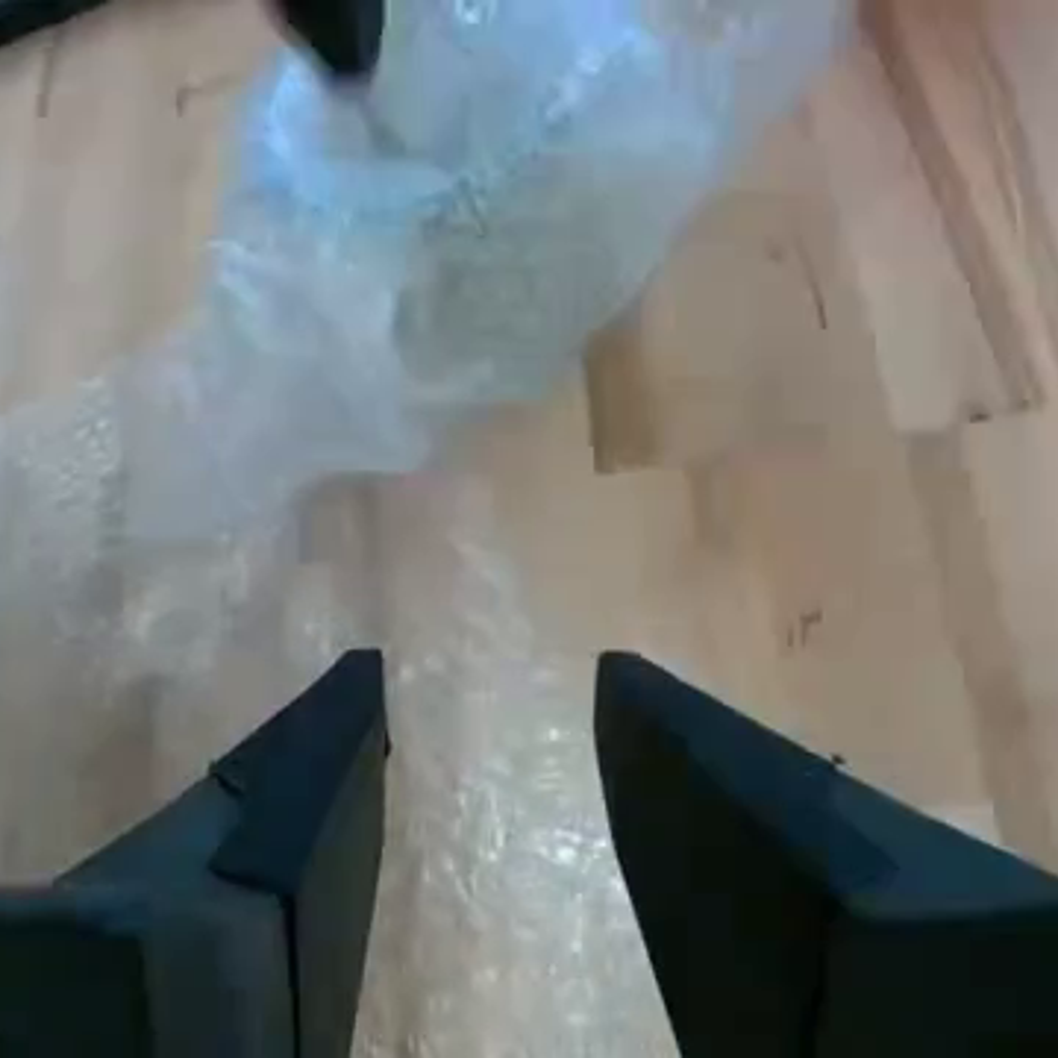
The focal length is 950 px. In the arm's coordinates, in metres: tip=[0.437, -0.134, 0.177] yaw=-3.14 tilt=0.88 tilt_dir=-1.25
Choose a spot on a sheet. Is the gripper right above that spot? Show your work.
Sheet: at (201, 501)
Where the gripper would land: (679, 882)
Offset right in the picture ≈ -0.155 m
Offset up in the picture ≈ 0.141 m
Picture right, in the arm's axes = (cos(yaw), sin(yaw)) = (cos(-3.14), sin(-3.14)) = (-1.000, -0.002)
Picture up, in the arm's axes = (-sin(yaw), cos(yaw)) = (0.002, -1.000)
Move = offset right × picture right + offset up × picture up = -0.155 × (-1.000, -0.002) + 0.141 × (0.002, -1.000) = (0.155, -0.141) m
New position = tip + move = (0.437, -0.134) + (0.155, -0.141) = (0.592, -0.275) m
Distance to move = √(0.155² + (-0.141)²) = 0.210 m
Lined up (within 0.02 m)? 0.210 ≥ 0.02, so no
